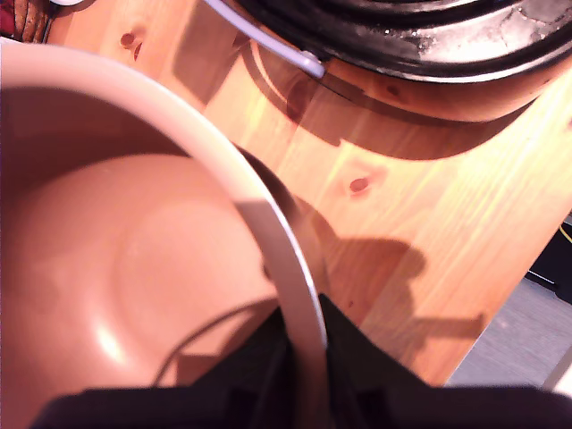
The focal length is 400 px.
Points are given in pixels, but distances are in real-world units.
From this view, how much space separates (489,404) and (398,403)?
1.2cm

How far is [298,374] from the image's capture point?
100 mm

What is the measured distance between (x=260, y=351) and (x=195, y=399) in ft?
0.123

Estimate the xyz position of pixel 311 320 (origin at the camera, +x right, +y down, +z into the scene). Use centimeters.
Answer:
(0.5, 2.6, 9.6)

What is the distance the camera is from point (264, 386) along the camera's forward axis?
80 millimetres

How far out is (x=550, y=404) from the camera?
53 mm

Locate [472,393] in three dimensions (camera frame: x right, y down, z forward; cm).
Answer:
(2.5, 2.5, 5.6)

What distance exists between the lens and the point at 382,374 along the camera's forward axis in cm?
8.2

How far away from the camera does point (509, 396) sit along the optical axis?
0.179 feet

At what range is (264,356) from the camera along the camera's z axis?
0.299 ft

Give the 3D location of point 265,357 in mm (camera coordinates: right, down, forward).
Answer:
(-5, 32, 91)

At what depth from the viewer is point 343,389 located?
3.33 inches

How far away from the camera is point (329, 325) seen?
10.7 centimetres

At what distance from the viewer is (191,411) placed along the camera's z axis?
5.5 centimetres

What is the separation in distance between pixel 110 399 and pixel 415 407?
42 mm
